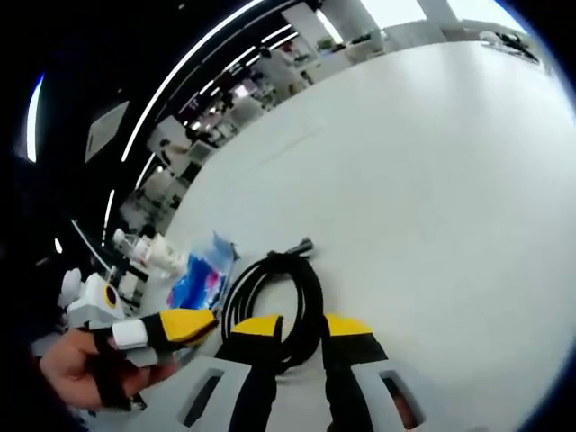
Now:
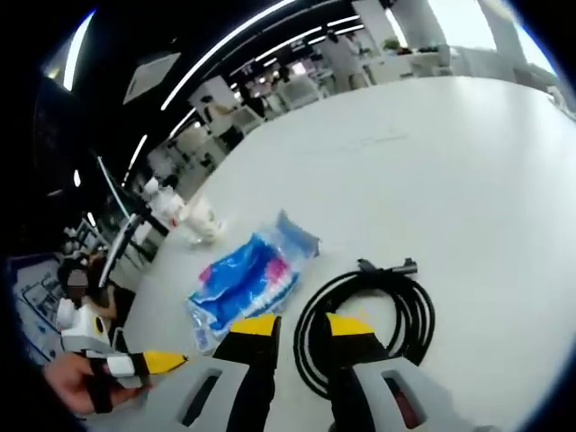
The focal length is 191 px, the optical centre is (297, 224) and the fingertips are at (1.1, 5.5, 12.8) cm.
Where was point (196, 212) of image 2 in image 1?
[156, 249]
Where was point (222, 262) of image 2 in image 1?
[178, 284]
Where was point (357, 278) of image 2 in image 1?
[260, 267]
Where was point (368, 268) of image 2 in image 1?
[273, 257]
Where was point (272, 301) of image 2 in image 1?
[211, 304]
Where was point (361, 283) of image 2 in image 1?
[266, 271]
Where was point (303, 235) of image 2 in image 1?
[224, 244]
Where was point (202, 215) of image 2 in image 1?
[161, 251]
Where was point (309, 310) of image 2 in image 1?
[229, 304]
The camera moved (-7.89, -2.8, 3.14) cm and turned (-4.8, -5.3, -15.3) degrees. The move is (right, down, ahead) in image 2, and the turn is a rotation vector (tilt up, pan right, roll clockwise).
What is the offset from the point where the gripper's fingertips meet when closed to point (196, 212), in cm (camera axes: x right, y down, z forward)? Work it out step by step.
In image 1: (156, 249)
Lens distortion: too large to triangulate
Estimated depth ~ 30.4 cm
Right of the camera ~ -17.8 cm
Down from the camera ~ -2.1 cm
Offset = (right, down, depth) - fingertips = (-17.8, -2.1, 30.4) - (1.1, 5.5, 12.8) = (-18.9, -7.6, 17.6) cm
Is that point where the fingertips would close? no
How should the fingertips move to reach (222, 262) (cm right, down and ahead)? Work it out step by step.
In image 1: (178, 284)
Lens distortion: too large to triangulate
Estimated depth ~ 24.4 cm
Right of the camera ~ -10.2 cm
Down from the camera ~ 5.1 cm
Offset = (right, down, depth) - fingertips = (-10.2, 5.1, 24.4) - (1.1, 5.5, 12.8) = (-11.3, -0.4, 11.6) cm
Is that point where the fingertips would close? no
